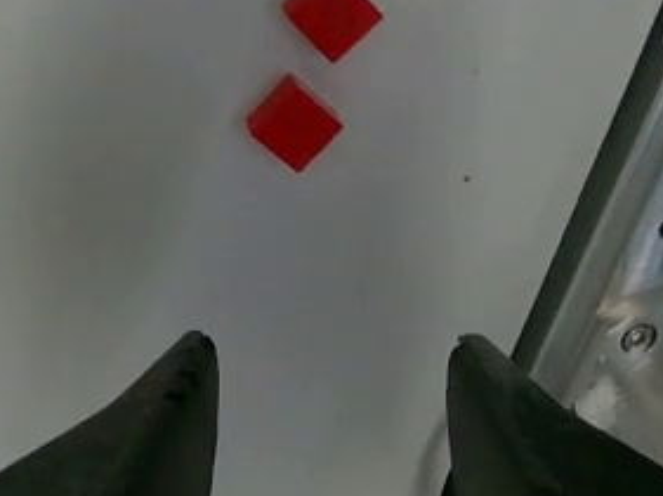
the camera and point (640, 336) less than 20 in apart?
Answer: Yep.
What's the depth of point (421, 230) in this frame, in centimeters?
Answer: 24.3
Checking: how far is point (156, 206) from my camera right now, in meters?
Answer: 0.225
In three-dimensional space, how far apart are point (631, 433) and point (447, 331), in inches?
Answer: 2.2
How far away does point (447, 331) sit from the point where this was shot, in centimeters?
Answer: 26.0
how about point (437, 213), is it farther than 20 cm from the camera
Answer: Yep.
